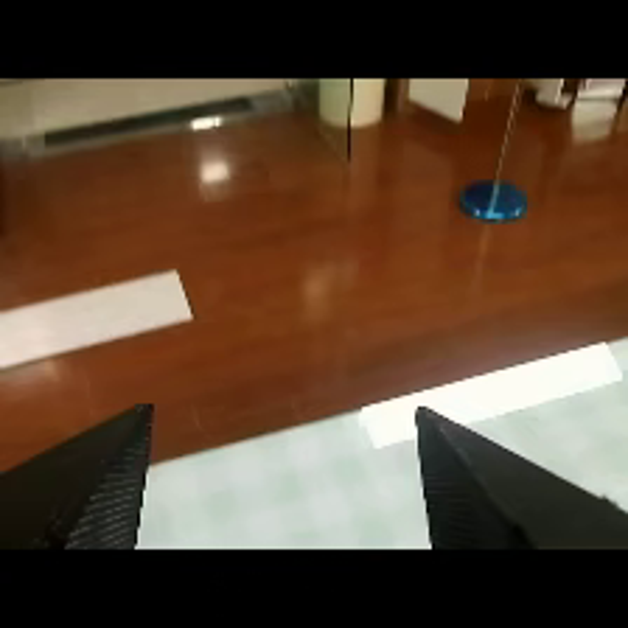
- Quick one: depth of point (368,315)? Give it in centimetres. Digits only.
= 98.9
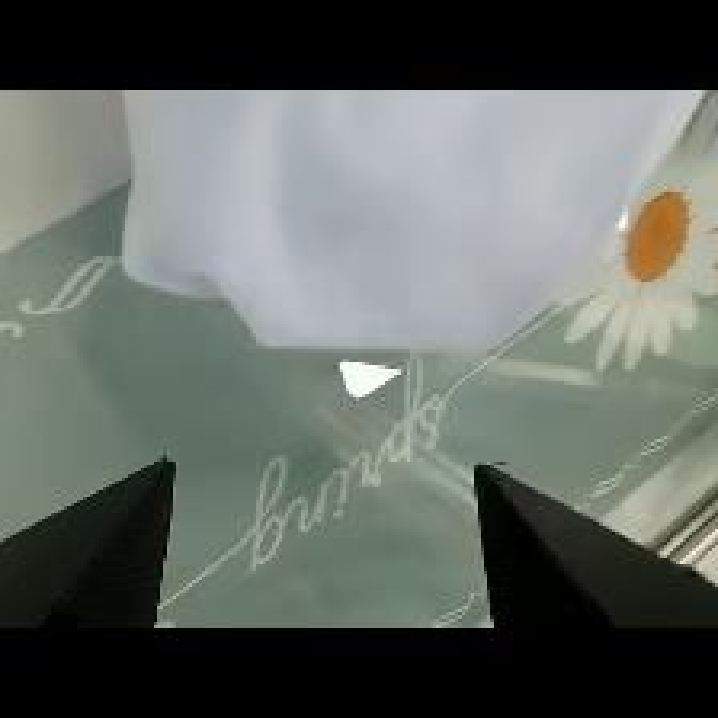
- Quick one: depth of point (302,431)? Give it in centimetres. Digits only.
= 28.0
